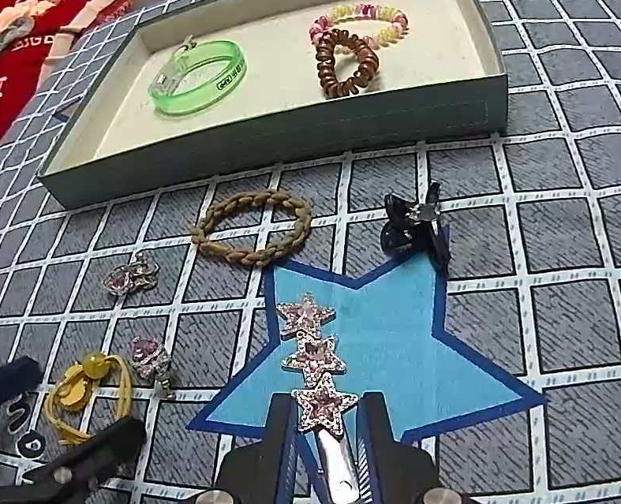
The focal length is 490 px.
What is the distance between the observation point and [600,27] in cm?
26.8

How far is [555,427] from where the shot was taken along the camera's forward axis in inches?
5.64

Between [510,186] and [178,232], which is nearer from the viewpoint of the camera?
[510,186]

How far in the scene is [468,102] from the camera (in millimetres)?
218

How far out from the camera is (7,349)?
247 mm

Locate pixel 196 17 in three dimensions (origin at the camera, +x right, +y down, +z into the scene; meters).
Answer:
(-0.103, -0.212, 0.393)

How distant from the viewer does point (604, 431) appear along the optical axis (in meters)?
0.135

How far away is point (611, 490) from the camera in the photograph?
123mm

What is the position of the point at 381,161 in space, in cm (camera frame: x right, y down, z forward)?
(3.6, -4.6, 24.2)

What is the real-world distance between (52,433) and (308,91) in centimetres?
24.4

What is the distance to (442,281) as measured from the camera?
19.1 cm

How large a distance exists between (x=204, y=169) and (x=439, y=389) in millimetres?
177

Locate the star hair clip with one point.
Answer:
(317,372)

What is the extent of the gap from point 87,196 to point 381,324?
0.704 ft

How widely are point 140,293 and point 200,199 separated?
63mm

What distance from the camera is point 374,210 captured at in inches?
8.77

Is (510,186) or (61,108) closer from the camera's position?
(510,186)

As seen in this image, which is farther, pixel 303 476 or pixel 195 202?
pixel 195 202
